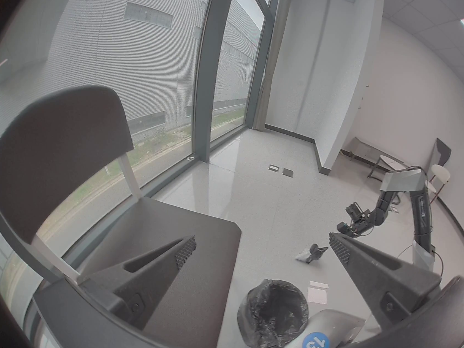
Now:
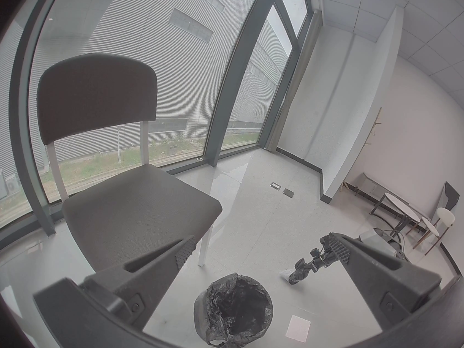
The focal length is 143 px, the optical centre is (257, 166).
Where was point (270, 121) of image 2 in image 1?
[254, 99]
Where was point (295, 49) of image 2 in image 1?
[268, 19]
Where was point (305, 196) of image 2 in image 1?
[304, 171]
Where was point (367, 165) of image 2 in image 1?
[359, 129]
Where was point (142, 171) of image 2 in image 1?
[140, 213]
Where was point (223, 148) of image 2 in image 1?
[212, 140]
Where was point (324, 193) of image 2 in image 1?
[322, 165]
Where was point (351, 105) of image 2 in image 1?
[335, 70]
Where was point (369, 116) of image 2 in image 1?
[359, 82]
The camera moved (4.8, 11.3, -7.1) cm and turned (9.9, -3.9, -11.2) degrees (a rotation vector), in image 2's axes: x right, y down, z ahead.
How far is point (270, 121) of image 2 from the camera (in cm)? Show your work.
In image 1: (254, 99)
Lens distortion: too large to triangulate
Depth by eye ≈ 264.7 cm
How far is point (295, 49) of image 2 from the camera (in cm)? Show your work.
In image 1: (268, 19)
Lens distortion: too large to triangulate
Depth by eye ≈ 209.3 cm
